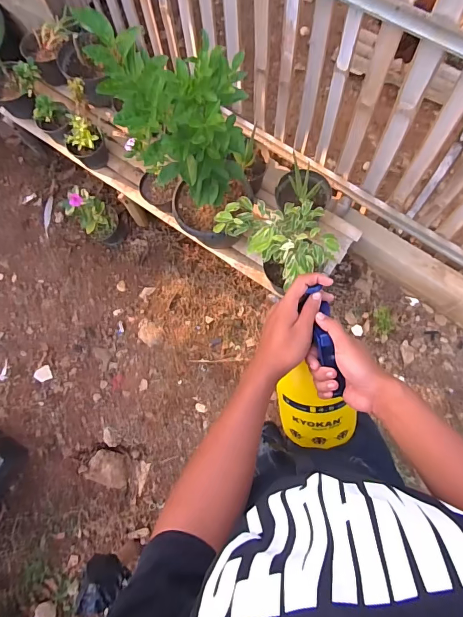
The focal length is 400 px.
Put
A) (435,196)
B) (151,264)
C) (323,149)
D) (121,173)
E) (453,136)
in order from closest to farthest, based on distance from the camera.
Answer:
(453,136), (435,196), (323,149), (121,173), (151,264)

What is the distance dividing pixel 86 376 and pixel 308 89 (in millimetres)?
1231

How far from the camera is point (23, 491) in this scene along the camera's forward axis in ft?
4.86

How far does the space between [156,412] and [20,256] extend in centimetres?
91.8

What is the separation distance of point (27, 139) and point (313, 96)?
131.9cm

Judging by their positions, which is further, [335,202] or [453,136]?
[335,202]

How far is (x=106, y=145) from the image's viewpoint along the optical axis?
4.978ft

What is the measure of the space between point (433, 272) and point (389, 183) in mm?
489

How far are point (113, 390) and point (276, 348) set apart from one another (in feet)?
3.69

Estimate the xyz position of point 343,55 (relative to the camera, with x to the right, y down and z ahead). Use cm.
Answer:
(27.9, -63.1, 100.4)

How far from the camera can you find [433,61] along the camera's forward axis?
2.850ft

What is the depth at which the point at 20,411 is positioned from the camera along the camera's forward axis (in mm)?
1513

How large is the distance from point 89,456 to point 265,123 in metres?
1.35

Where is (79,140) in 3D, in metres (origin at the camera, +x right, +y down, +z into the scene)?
(-0.525, -0.581, 1.393)

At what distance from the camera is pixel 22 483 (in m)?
1.49

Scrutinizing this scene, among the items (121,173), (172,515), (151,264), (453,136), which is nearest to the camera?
(172,515)

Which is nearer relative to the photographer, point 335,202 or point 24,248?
point 335,202

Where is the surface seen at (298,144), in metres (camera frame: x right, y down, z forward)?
(0.231, -0.562, 1.383)

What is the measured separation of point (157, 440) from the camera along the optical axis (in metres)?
1.48

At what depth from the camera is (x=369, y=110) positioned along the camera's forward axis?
106.9 cm

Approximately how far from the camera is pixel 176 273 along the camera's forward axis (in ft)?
5.31

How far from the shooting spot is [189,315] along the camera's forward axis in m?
1.56

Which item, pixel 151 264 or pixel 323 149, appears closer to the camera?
pixel 323 149
